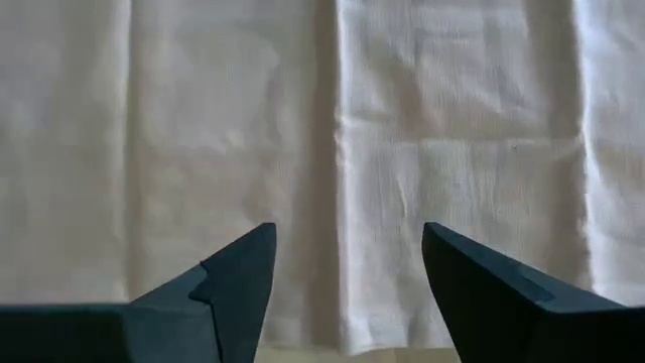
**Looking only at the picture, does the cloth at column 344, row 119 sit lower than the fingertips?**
no

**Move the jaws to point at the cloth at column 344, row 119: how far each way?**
left: 0.0cm; up: 2.8cm

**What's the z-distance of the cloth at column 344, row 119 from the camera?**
16.2cm

